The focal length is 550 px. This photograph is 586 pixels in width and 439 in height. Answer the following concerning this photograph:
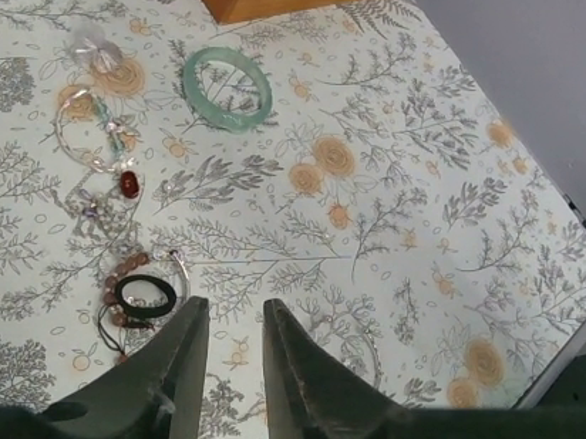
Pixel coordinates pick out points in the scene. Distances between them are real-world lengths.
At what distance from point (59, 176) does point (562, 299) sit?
453mm

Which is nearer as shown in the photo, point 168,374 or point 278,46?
point 168,374

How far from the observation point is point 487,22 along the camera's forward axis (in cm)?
65.3

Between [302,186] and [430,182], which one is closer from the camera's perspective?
[302,186]

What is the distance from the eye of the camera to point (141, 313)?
0.307 meters

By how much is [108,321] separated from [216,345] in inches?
2.71

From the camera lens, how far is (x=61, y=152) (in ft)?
1.138

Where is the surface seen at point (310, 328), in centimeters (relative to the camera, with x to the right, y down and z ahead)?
(1.2, 7.6, 38.2)

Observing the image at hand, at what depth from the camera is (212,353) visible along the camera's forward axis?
0.339 metres

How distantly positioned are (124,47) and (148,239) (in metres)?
0.157

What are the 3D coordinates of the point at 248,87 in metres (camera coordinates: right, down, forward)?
(-0.037, -0.107, 0.452)

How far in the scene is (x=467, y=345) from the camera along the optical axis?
1.464ft

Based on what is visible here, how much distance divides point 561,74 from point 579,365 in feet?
1.050

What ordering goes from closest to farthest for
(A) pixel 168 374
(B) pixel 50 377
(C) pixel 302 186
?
(A) pixel 168 374
(B) pixel 50 377
(C) pixel 302 186

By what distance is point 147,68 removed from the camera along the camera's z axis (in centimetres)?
41.0

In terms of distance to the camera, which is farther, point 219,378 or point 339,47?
point 339,47

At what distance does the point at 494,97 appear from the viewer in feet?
2.190

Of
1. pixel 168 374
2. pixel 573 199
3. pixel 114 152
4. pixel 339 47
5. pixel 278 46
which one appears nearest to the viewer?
pixel 168 374

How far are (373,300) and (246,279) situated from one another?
10.4 centimetres

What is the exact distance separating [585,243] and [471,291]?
7.51 inches

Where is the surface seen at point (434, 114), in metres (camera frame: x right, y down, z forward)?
(0.137, -0.102, 0.559)

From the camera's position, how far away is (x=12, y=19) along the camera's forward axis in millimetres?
372

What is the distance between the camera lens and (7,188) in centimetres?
31.9
